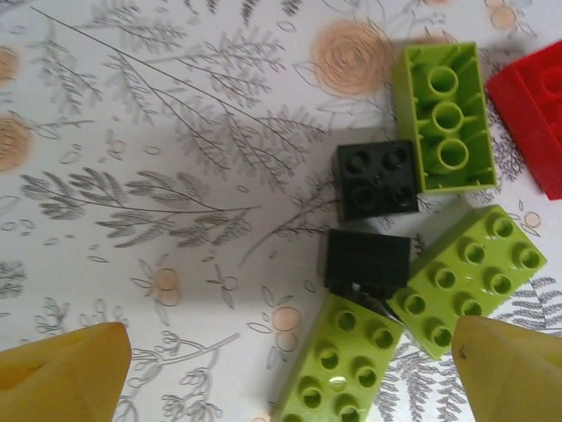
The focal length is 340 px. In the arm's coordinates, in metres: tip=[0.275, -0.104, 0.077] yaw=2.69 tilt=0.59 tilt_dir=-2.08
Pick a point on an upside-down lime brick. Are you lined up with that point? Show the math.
Upside-down lime brick: pixel (445, 119)
Going straight down, the gripper lands at: (284, 305)
Error right in the picture ≈ 0.072 m
Error up in the picture ≈ 0.081 m
Picture right, in the arm's axes = (cos(yaw), sin(yaw)) = (cos(2.69), sin(2.69)) = (-0.900, 0.436)
Picture up, in the arm's axes = (-sin(yaw), cos(yaw)) = (-0.436, -0.900)
Move = error right * picture right + error up * picture up = 0.072 * (-0.900, 0.436) + 0.081 * (-0.436, -0.900) = (-0.100, -0.042) m
Target = tip + move = (0.275, -0.104) + (-0.100, -0.042) = (0.175, -0.146) m
Distance to move = sqrt((-0.100)^2 + (-0.042)^2) = 0.108 m
Lined up (within 0.02 m)? 0.108 >= 0.02, so no
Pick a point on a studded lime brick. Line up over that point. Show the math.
Studded lime brick: pixel (337, 374)
Going straight down, the gripper lands at: (284, 305)
Error right in the picture ≈ 0.020 m
Error up in the picture ≈ -0.025 m
Picture right, in the arm's axes = (cos(yaw), sin(yaw)) = (cos(2.69), sin(2.69)) = (-0.900, 0.436)
Picture up, in the arm's axes = (-sin(yaw), cos(yaw)) = (-0.436, -0.900)
Move = error right * picture right + error up * picture up = 0.020 * (-0.900, 0.436) + (-0.025) * (-0.436, -0.900) = (-0.007, 0.031) m
Target = tip + move = (0.275, -0.104) + (-0.007, 0.031) = (0.268, -0.073) m
Distance to move = sqrt((-0.007)^2 + 0.031^2) = 0.032 m
Lined up already (within 0.02 m)? 0.032 >= 0.02, so no
